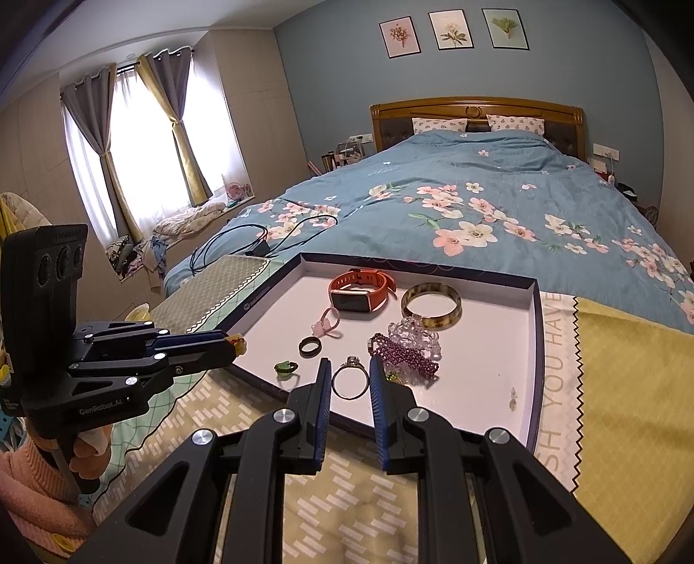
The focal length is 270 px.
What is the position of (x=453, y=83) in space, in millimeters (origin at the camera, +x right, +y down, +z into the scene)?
(838, -1733, 1467)

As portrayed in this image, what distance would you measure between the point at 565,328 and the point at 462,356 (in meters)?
0.120

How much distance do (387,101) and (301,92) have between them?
3.330 ft

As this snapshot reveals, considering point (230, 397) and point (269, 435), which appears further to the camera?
point (230, 397)

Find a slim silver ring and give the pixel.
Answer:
[350, 380]

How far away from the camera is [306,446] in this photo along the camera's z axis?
0.233 ft

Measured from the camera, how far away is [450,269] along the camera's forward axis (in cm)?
26.7

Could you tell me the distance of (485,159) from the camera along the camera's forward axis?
1.153m

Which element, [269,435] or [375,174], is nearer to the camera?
[269,435]

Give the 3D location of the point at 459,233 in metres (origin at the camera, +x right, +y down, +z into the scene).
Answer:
(0.229, -0.139, 0.503)

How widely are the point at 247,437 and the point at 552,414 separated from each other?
20.4 centimetres

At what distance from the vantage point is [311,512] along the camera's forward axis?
5.25 inches

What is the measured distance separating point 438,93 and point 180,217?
2.426 meters

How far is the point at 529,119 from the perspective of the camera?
1.202 metres

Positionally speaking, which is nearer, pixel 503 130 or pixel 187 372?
pixel 187 372

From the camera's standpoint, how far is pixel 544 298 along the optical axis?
0.230 metres

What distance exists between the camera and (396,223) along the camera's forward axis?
1.826 feet

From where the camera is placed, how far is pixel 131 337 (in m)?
0.139
